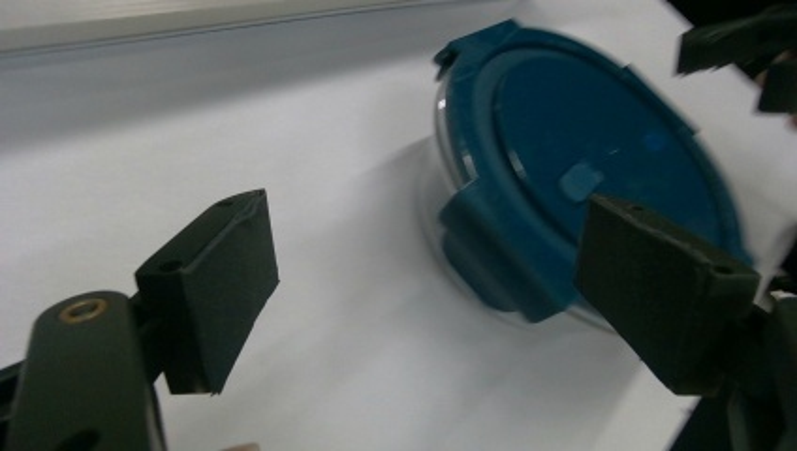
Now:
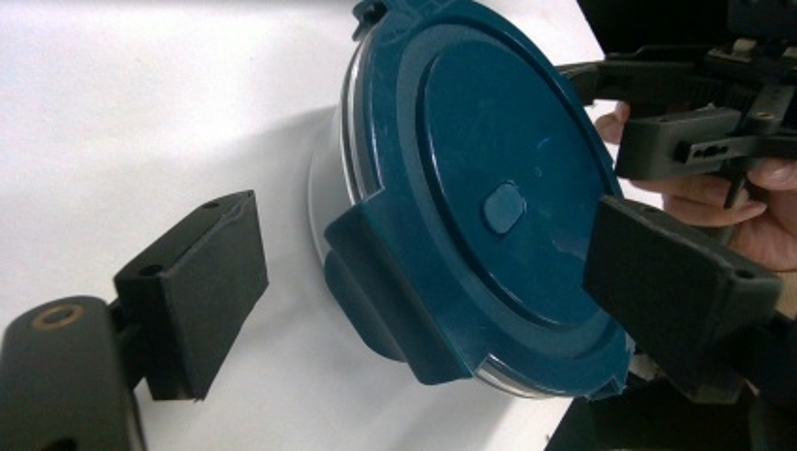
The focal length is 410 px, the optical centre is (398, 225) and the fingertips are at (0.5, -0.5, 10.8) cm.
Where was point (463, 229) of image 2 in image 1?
[544, 203]
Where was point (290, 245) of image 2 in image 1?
[408, 246]
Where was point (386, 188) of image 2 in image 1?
[477, 178]
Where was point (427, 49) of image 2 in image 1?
[495, 73]
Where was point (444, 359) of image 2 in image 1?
[542, 299]
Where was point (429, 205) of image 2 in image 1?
[513, 187]
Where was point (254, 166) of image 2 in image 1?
[373, 192]
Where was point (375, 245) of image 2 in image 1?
[474, 220]
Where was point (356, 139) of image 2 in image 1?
[451, 151]
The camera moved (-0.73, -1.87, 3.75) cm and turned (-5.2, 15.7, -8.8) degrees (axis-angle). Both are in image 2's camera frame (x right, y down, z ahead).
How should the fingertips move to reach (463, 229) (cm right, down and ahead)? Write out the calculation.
Match in image 1: (544, 203)
Lens distortion: small
With the camera's turn undone = (544, 203) rotated by (5.2, -15.7, 8.8) degrees = (431, 181)
Disparity in y = 181 − 229 = -48 px
Pixels from centre = 181 − 225 = -44 px
Depth = (focal length × move down − pixels from centre × move ahead) / disparity = (410 × (-1.87) − (-44) × 3.75) / (-48) = (-766.7 − (-165)) / (-48) = -601.7 / (-48) = 12.5 cm
Right of the camera = (x − centre x) × depth / focal length = (463 − 398) × 12.5 / 410 = 2.0 cm
Down from the camera = (y − centre y) × depth / focal length = (229 − 225) × 12.5 / 410 = 0.1 cm
From the fingertips = (right, down, depth) − fingertips = (2.0, 0.1, 12.5) − (0.5, -0.5, 10.8) = (1.5, 0.6, 1.7) cm
Would the fingertips close on that exact spot? maybe
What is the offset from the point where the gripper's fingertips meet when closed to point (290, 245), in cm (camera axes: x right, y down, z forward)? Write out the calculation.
Match in image 1: (408, 246)
Lens distortion: small
With the camera's turn undone = (408, 246) rotated by (5.2, -15.7, 8.8) degrees = (293, 201)
Disparity in y = 201 − 245 = -44 px
Pixels from centre = 201 − 225 = -24 px
Depth = (focal length × move down − pixels from centre × move ahead) / disparity = (410 × (-1.87) − (-24) × 3.75) / (-44) = (-766.7 − (-90)) / (-44) = -676.7 / (-44) = 15.4 cm
Right of the camera = (x − centre x) × depth / focal length = (290 − 398) × 15.4 / 410 = -4.1 cm
Down from the camera = (y − centre y) × depth / focal length = (245 − 225) × 15.4 / 410 = 0.8 cm
From the fingertips = (right, down, depth) − fingertips = (-4.1, 0.8, 15.4) − (0.5, -0.5, 10.8) = (-4.6, 1.3, 4.6) cm
Would the fingertips close on that exact spot? no
